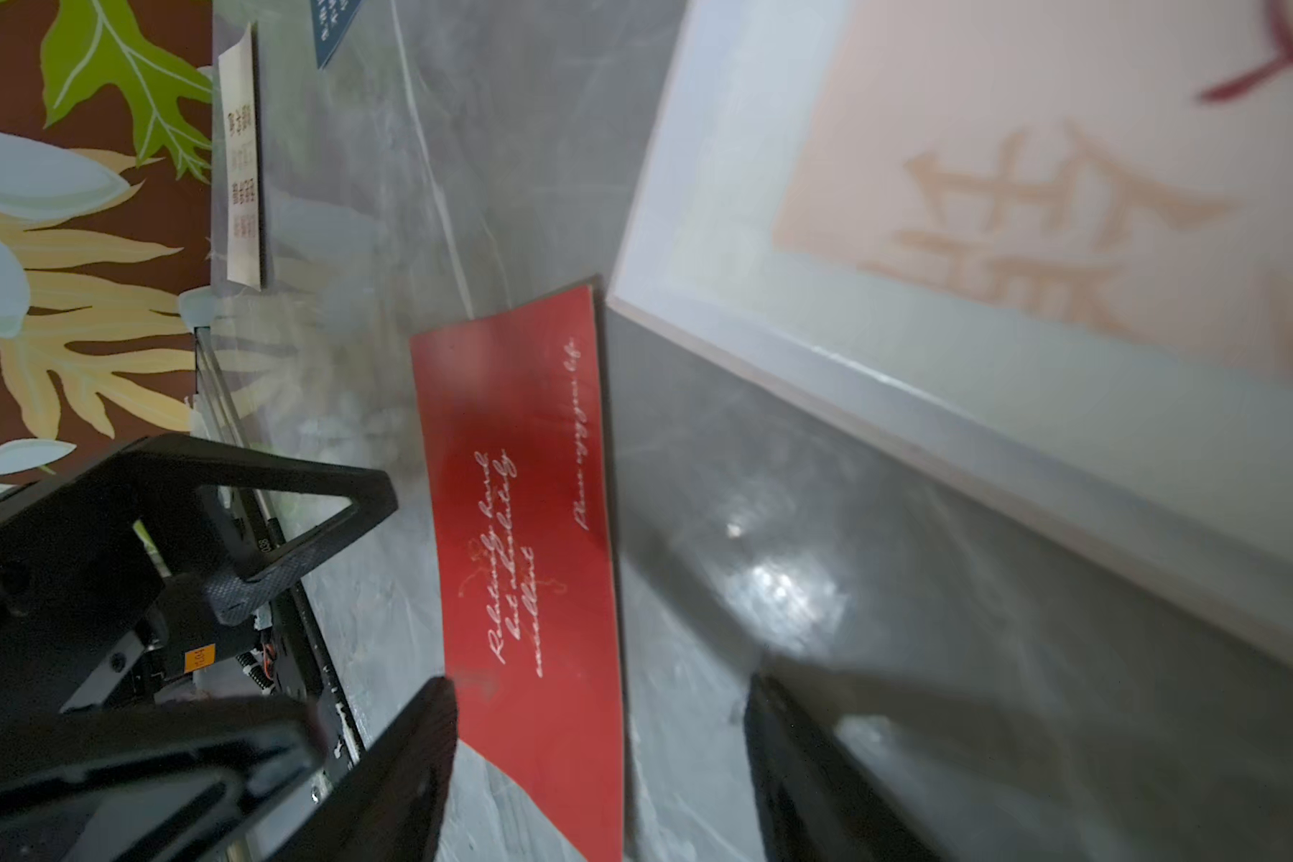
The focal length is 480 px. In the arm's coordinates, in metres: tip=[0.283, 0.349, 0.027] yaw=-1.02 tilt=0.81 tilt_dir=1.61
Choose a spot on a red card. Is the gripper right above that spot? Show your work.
Red card: pixel (505, 372)
Spot straight below the gripper: (671, 654)
Offset right in the picture ≈ -0.061 m
Offset up in the picture ≈ 0.061 m
Picture right, in the arm's axes = (cos(yaw), sin(yaw)) = (cos(-1.02), sin(-1.02)) = (0.523, -0.852)
Picture up, in the arm's axes = (-sin(yaw), cos(yaw)) = (0.852, 0.523)
Move = offset right * picture right + offset up * picture up = -0.061 * (0.523, -0.852) + 0.061 * (0.852, 0.523) = (0.020, 0.084) m
New position = tip + move = (0.283, 0.349) + (0.020, 0.084) = (0.303, 0.433) m
Distance to move = sqrt(0.020^2 + 0.084^2) = 0.086 m
Lined up (within 0.02 m)? 0.086 >= 0.02, so no
